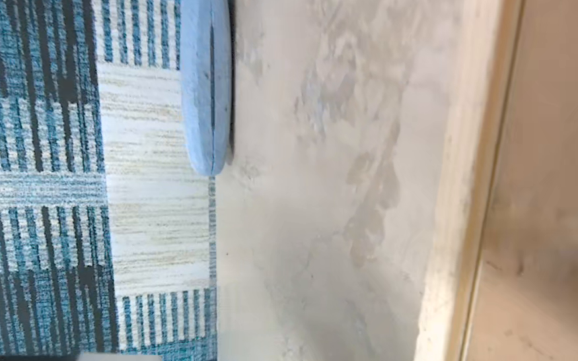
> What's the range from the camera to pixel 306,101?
Looks like 27.7 centimetres.
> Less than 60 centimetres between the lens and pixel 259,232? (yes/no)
Yes.
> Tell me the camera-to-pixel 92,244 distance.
Depth: 57.4 centimetres.
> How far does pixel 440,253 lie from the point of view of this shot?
Depth: 13.9 centimetres.
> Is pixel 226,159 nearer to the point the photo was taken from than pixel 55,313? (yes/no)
Yes.
